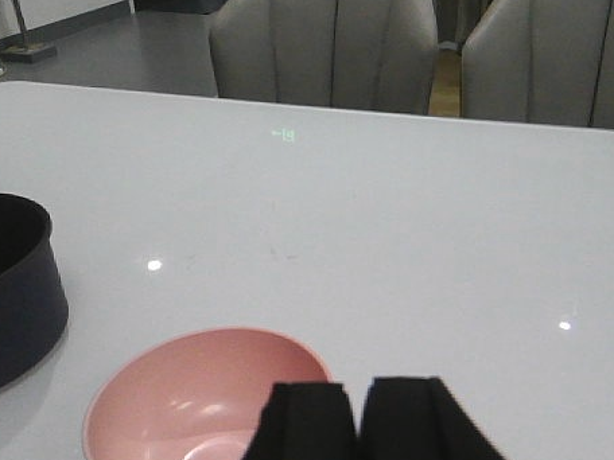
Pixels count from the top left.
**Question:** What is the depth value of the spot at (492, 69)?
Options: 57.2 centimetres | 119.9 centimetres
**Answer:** 119.9 centimetres

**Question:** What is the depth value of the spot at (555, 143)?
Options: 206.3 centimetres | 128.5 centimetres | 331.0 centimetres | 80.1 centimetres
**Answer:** 80.1 centimetres

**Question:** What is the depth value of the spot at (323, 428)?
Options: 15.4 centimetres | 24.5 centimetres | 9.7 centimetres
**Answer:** 9.7 centimetres

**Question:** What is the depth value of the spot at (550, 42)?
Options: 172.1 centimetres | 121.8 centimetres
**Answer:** 121.8 centimetres

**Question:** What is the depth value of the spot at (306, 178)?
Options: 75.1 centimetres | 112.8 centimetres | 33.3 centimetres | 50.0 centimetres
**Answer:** 75.1 centimetres

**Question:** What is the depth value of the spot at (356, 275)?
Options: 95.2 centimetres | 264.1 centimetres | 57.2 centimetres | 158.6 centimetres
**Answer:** 57.2 centimetres

